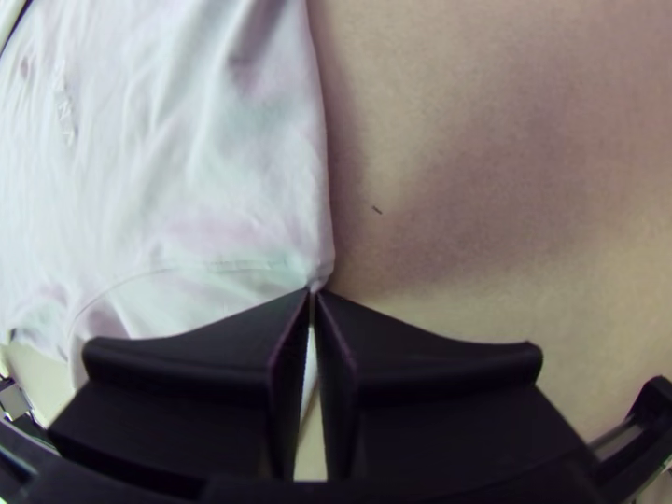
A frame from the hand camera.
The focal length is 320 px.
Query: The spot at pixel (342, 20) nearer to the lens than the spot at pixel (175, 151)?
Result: Yes
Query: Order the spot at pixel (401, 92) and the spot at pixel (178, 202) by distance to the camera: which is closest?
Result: The spot at pixel (401, 92).
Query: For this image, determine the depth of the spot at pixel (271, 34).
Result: The camera is 9.0 cm from the spot at pixel (271, 34).
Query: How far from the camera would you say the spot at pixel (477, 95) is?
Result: Estimated at 8.6 cm.
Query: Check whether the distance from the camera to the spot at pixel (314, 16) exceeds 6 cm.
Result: Yes
